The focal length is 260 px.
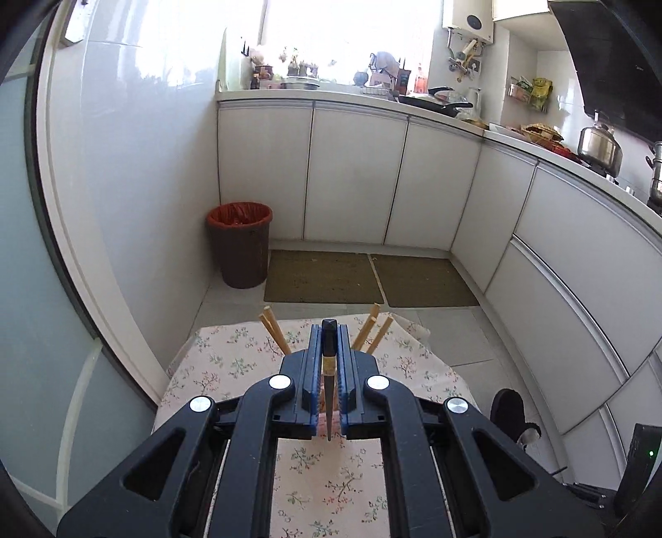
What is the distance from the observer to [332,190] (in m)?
1.073

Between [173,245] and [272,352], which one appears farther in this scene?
[173,245]

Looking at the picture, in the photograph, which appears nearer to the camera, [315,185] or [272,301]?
[272,301]

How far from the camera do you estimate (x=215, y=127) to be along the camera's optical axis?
32.87 inches

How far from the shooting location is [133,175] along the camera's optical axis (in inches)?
16.30

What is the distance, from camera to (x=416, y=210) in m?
1.156

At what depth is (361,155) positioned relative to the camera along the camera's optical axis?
0.986 meters

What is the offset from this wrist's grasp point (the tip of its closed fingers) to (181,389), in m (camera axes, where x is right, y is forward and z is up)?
(-0.279, 0.251, -0.187)

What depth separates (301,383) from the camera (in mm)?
79

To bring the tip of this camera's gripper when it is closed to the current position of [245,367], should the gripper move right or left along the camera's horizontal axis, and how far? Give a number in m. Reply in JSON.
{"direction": "left", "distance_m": 0.163}

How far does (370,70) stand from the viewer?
1.183m

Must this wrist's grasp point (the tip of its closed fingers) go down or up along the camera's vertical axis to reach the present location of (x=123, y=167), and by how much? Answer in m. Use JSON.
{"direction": "up", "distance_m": 0.251}

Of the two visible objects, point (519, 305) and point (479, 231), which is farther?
point (479, 231)

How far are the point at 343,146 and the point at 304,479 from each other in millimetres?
1067

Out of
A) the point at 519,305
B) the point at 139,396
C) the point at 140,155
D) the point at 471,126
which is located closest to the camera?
the point at 139,396

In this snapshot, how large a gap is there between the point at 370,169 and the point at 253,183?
50.5cm

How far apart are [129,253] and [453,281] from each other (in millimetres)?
1329

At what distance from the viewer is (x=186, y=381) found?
39.7 cm

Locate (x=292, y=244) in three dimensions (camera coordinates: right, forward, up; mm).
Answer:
(-189, 1235, 129)

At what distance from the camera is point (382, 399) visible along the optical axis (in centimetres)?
6.7

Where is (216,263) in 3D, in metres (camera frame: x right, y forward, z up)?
(-0.517, 1.070, 0.034)

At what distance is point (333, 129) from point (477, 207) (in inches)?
29.35

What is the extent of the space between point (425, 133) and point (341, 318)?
878 mm

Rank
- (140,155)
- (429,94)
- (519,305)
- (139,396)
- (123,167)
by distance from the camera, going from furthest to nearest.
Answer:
(429,94) > (519,305) > (140,155) > (123,167) > (139,396)

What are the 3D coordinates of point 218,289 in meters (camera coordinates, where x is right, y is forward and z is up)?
(-0.469, 0.989, -0.079)

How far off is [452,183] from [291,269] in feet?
2.840

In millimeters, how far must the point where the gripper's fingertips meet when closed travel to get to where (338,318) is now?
447
